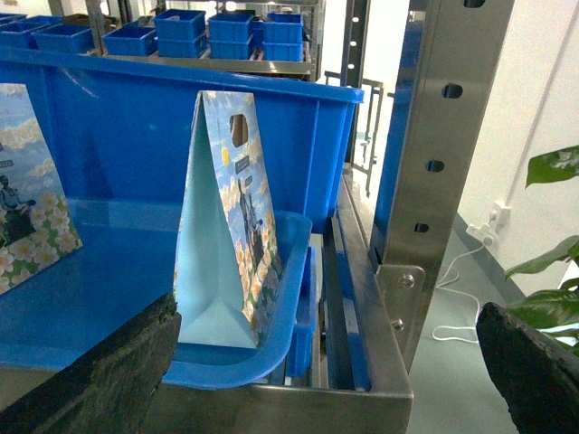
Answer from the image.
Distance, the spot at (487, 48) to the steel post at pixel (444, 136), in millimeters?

Estimated: 56 millimetres.

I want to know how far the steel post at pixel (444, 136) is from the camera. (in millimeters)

Close to 241 millimetres.

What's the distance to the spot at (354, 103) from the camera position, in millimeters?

Estimated at 373 millimetres.

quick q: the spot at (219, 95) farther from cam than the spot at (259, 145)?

Nope.

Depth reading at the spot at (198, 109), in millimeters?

I'd say 185 millimetres.

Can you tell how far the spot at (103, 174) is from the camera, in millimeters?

Roughly 415 millimetres from the viewpoint.

